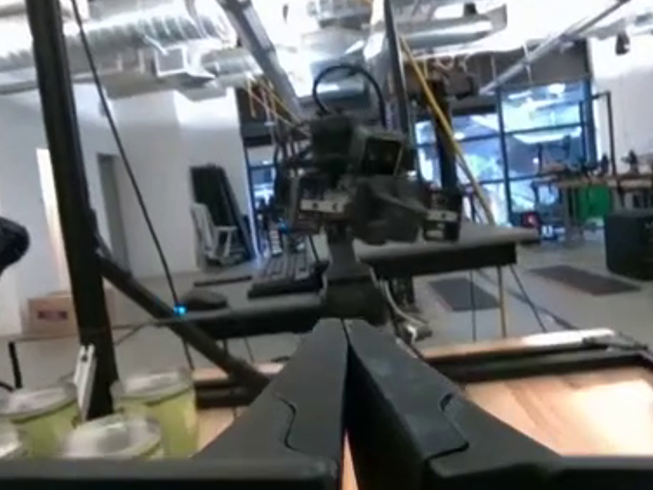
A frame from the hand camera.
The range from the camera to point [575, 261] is 626.2cm.
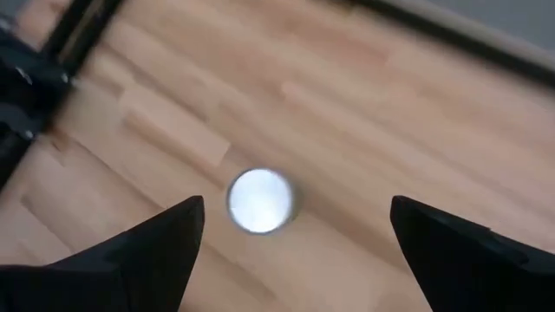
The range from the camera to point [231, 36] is 42.6cm.
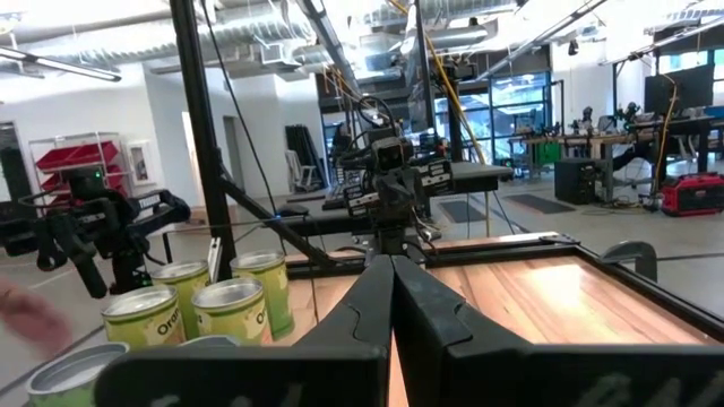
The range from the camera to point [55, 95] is 532.1cm.
